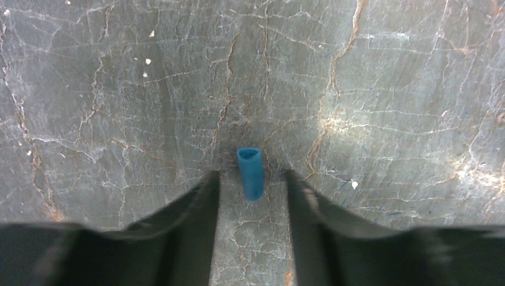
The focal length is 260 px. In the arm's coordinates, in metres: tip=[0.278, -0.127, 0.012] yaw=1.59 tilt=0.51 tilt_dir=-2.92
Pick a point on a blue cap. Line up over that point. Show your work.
Blue cap: at (251, 170)
Spot straight below the gripper: (253, 175)
Gap right in the image ≈ -0.001 m
Gap up in the image ≈ 0.004 m
Image right, in the arm's axes = (cos(yaw), sin(yaw)) = (cos(1.59), sin(1.59)) = (-0.019, 1.000)
Image up, in the arm's axes = (-sin(yaw), cos(yaw)) = (-1.000, -0.019)
Move = gap right × image right + gap up × image up = -0.001 × (-0.019, 1.000) + 0.004 × (-1.000, -0.019) = (-0.004, -0.001) m
Goal = tip + move = (0.278, -0.127) + (-0.004, -0.001) = (0.274, -0.128) m
Length of the move = √((-0.004)² + (-0.001)²) = 0.004 m
Lined up already (within 0.02 m)? 0.004 < 0.02, so yes
